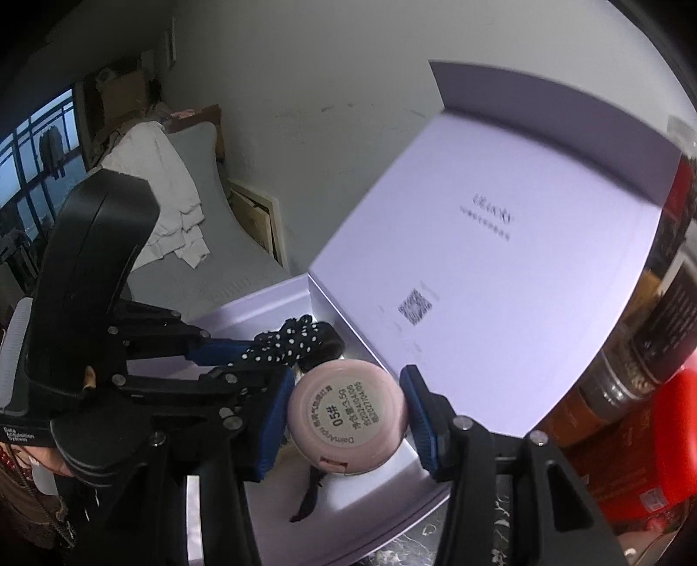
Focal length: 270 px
Estimate depth: the spot at pixel <447, 471>. Use millimeters. Use a full sentence. -> Judging by eye, the spot at pixel <447, 471> is 66 millimeters from the camera.
Which object, the spot at pixel <390, 513> or the spot at pixel <164, 211>, has more distance to the camera? Use a full sentence. -> Out of the spot at pixel <390, 513> and the spot at pixel <164, 211>, the one further from the camera is the spot at pixel <164, 211>.
How far back from the lens is the spot at pixel <274, 102>, in millimeters? Use a full sentence. -> The spot at pixel <274, 102> is at a depth of 512 millimeters.
How far does the spot at pixel <495, 301> lie from the point of view of this shot, in millimeters? Use a full sentence. -> The distance between the lens and the spot at pixel <495, 301> is 148 millimeters.
distance the spot at pixel <164, 211> and the spot at pixel <447, 471>
Use millimeters. Use a full sentence. -> Between the spot at pixel <164, 211> and the spot at pixel <447, 471>, the distance is 852 millimeters.
How far away does the spot at pixel <138, 419> sit from the point where this was shot, in millimeters? Use a full sentence. -> The z-distance from the camera to the spot at pixel <138, 419> is 73 millimeters.
